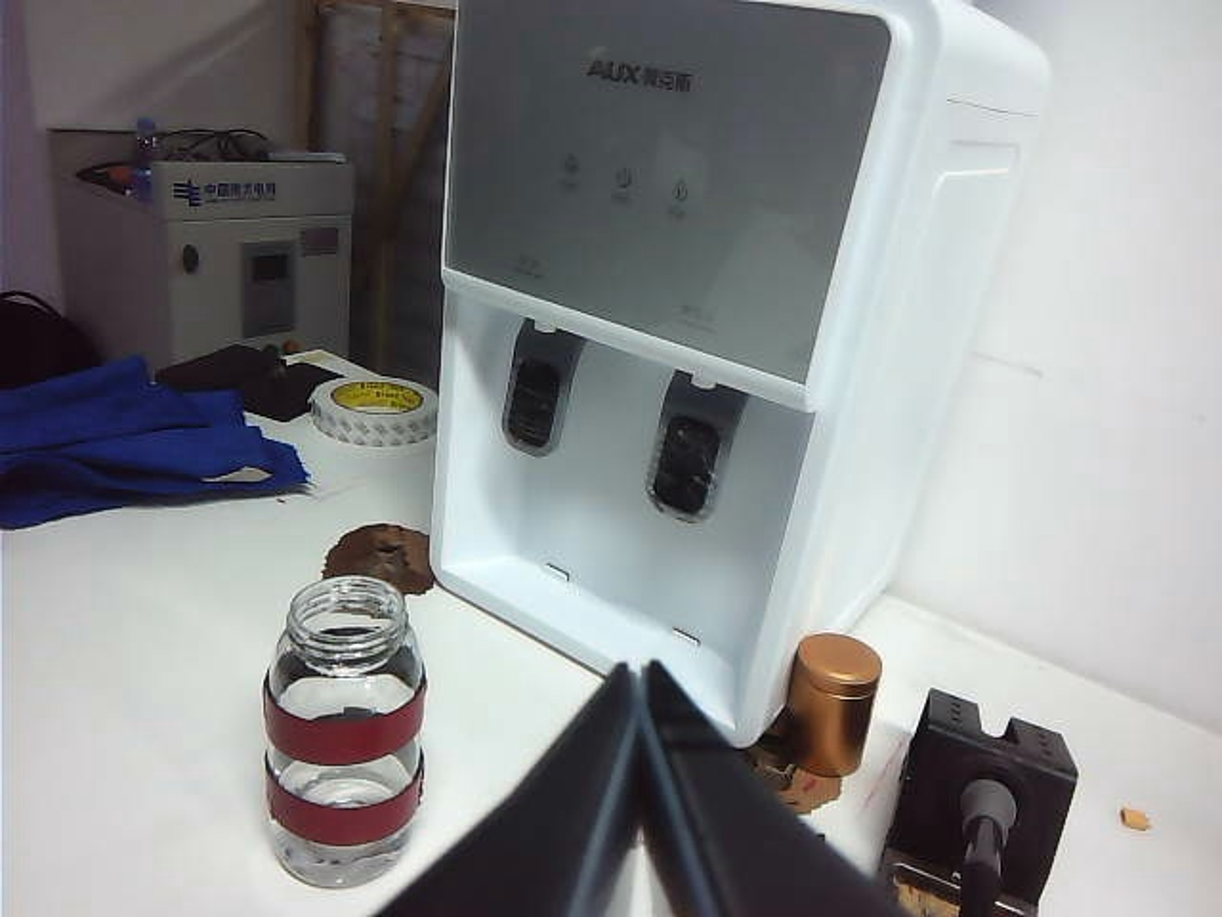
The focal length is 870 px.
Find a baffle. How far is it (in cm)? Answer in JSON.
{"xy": [688, 444], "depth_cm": 44.6}
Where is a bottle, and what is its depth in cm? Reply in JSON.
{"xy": [342, 736], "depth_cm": 33.9}
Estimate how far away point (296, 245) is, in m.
1.86
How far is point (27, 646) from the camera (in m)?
0.47
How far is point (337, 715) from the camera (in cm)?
33.6
